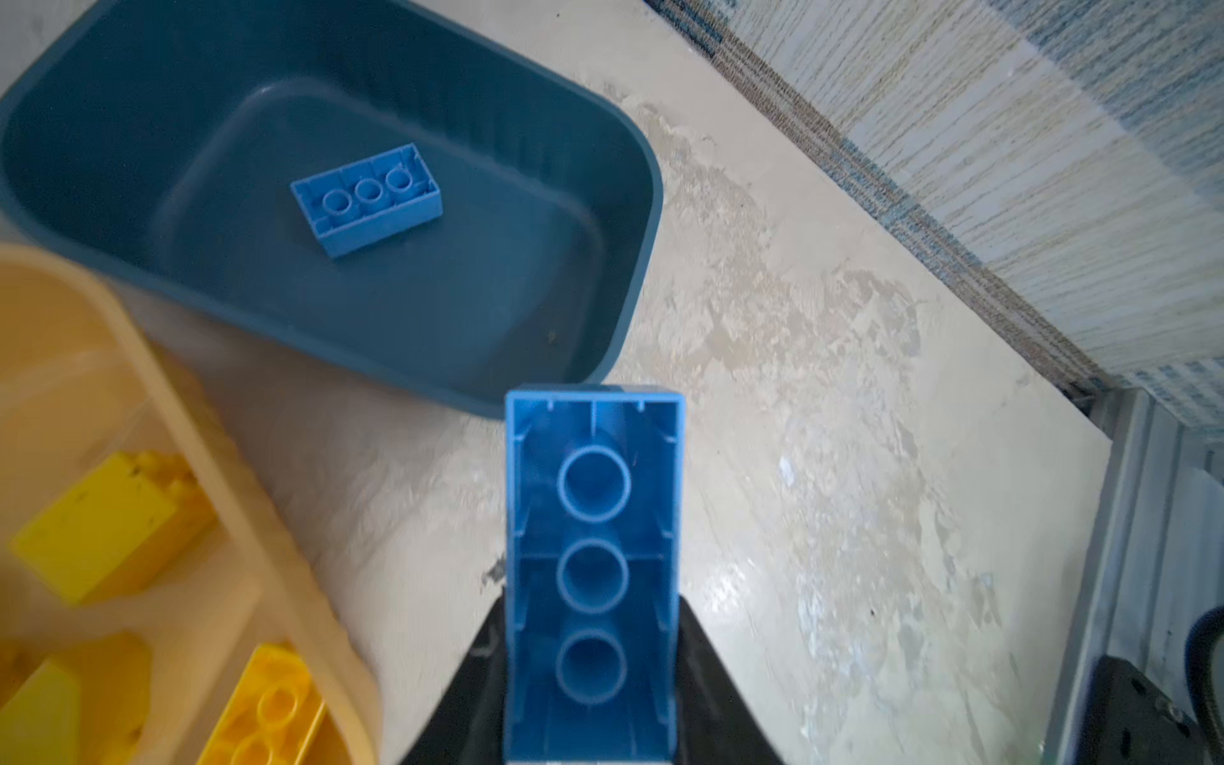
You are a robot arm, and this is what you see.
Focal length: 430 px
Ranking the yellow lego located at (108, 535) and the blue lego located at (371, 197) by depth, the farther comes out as the blue lego.
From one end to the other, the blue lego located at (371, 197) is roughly 65 mm.
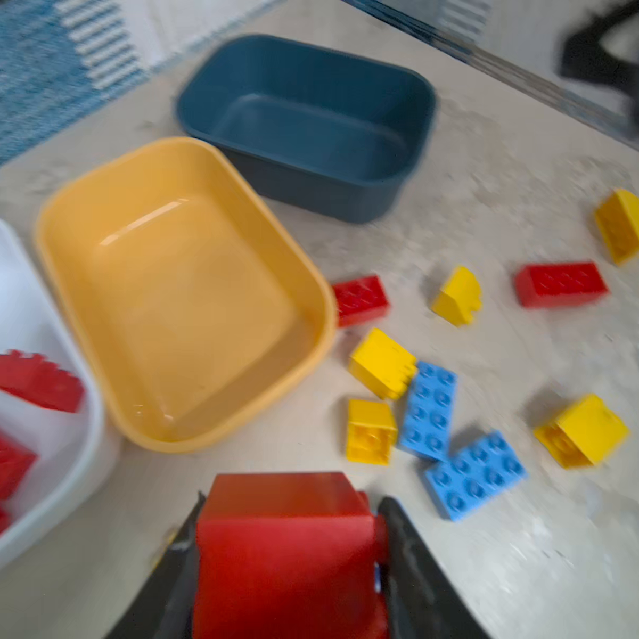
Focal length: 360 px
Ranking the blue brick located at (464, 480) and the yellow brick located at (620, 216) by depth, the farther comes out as the yellow brick.
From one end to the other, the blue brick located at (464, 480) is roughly 67 mm.
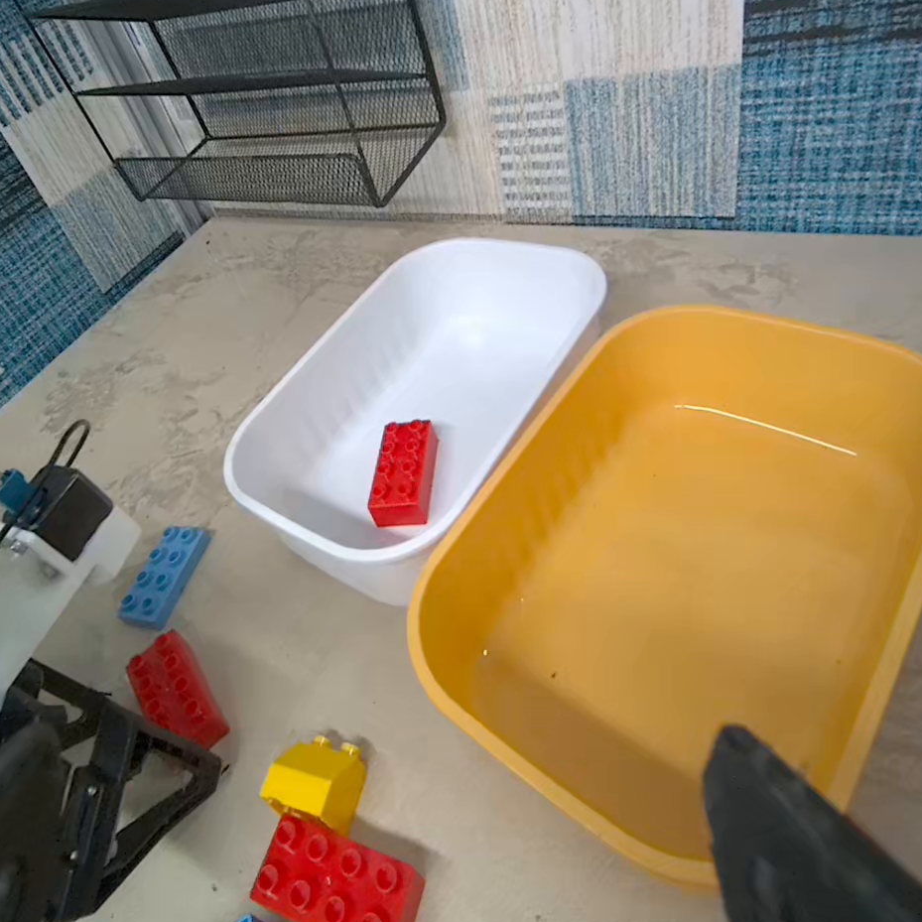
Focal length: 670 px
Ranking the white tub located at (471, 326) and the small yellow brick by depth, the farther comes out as the white tub.
